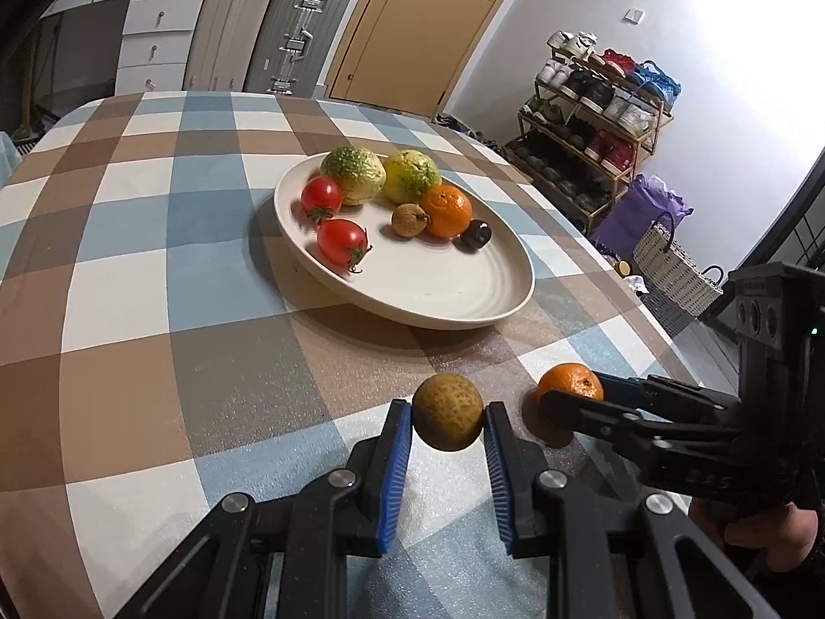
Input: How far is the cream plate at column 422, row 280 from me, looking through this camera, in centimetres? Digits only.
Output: 24.1
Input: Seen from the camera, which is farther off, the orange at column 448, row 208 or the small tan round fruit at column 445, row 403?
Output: orange
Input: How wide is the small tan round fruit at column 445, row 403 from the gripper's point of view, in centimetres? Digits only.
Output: 2.5
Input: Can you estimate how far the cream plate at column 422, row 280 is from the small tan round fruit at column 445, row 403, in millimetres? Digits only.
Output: 135
